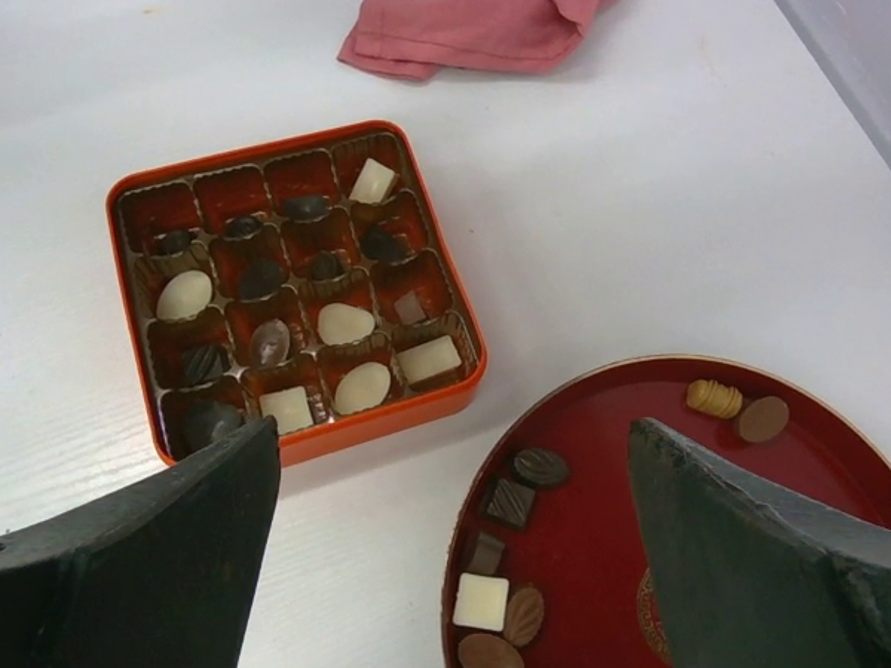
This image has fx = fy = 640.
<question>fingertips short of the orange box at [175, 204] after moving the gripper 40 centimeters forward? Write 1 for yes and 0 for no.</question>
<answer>0</answer>
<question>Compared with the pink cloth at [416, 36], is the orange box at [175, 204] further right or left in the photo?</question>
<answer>left</answer>
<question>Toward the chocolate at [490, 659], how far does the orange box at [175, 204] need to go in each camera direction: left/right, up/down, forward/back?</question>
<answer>right: 18.9 centimeters, down: 25.4 centimeters, back: 5.0 centimeters</answer>
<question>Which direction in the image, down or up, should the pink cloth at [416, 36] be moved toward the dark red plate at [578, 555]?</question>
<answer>down</answer>
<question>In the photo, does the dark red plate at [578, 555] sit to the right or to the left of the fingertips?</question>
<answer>right</answer>
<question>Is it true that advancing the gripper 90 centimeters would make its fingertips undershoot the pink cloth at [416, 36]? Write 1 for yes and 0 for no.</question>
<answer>0</answer>
